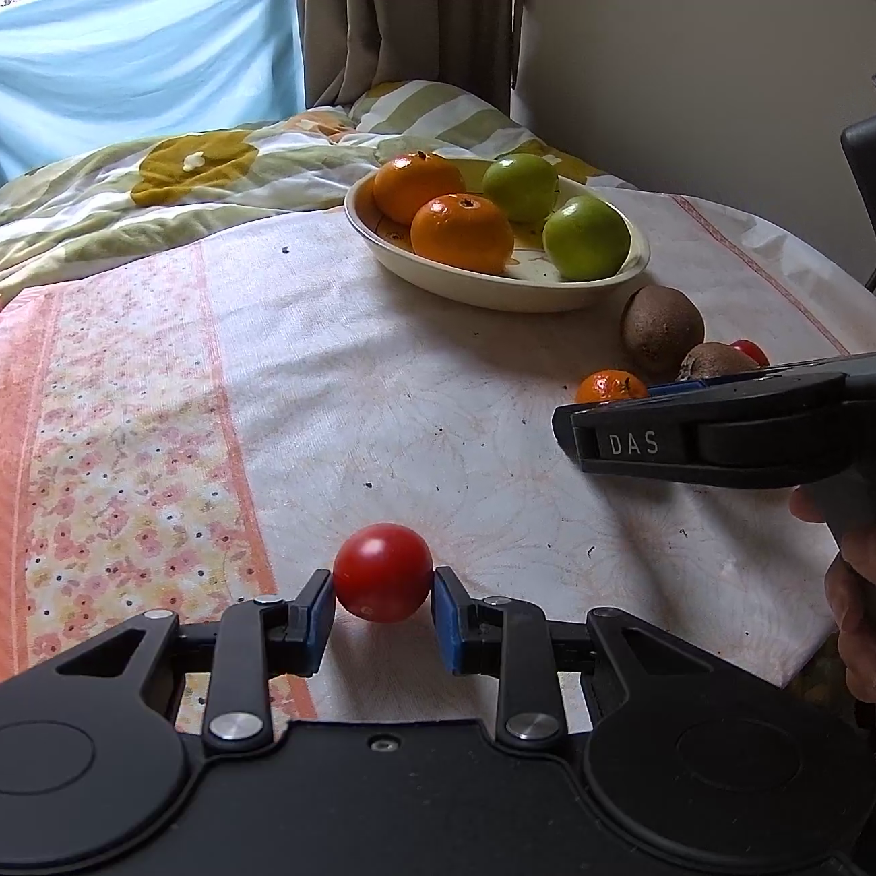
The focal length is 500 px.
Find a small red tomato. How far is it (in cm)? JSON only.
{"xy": [383, 570], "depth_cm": 13.9}
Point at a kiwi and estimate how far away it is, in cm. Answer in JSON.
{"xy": [708, 360], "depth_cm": 19.9}
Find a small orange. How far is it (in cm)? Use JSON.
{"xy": [409, 180], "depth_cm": 28.6}
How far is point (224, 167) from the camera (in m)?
0.759
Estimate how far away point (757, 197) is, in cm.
66.2
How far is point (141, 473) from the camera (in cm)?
20.5
